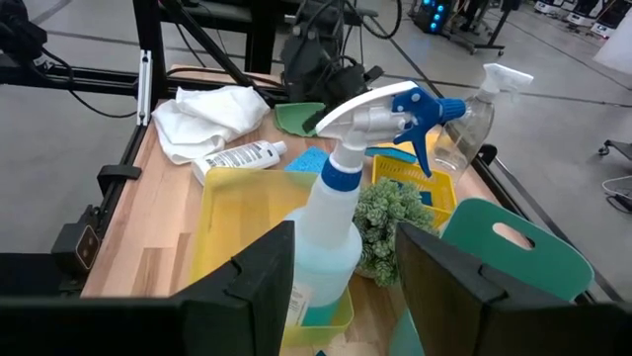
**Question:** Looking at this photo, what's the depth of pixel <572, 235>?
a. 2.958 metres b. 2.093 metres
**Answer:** b

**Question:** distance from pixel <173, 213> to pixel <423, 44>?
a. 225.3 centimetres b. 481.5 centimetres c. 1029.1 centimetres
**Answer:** b

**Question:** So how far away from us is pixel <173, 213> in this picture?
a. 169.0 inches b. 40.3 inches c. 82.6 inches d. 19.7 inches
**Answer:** d

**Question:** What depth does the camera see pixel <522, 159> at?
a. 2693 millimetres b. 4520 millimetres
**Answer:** a

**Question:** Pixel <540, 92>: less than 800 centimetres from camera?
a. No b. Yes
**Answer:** b

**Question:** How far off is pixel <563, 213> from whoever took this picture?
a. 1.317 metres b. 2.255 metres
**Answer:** b

